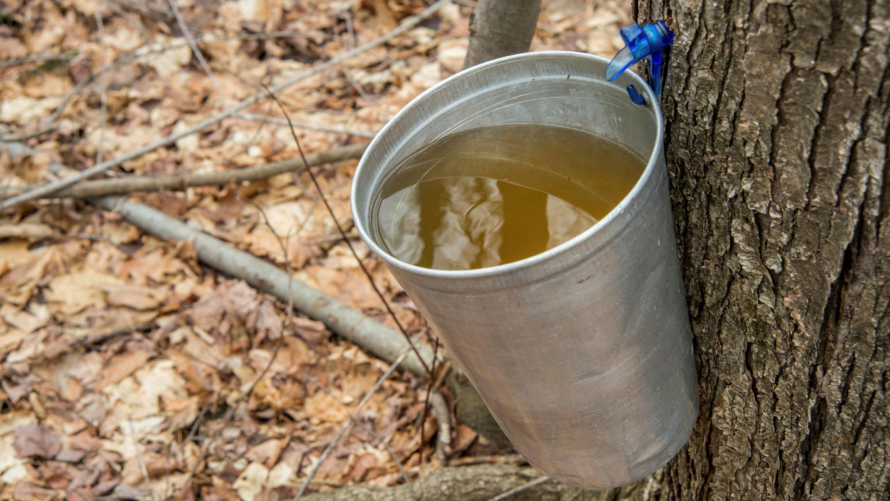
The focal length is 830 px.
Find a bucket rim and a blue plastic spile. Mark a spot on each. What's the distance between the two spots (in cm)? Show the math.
Bucket rim: pixel (550, 251), depth ≈ 62.5 cm
Blue plastic spile: pixel (642, 50), depth ≈ 70.0 cm
Difference in the image plane ≈ 19.0 cm
Depth difference = 70.0 - 62.5 = 7.5 cm
Straight-line distance = sqrt(difference in the image plane^2 + depth difference^2) = sqrt(19.0^2 + 7.5^2) = 20.4 cm
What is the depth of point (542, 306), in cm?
66.6
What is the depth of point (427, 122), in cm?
82.4
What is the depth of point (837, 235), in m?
0.67
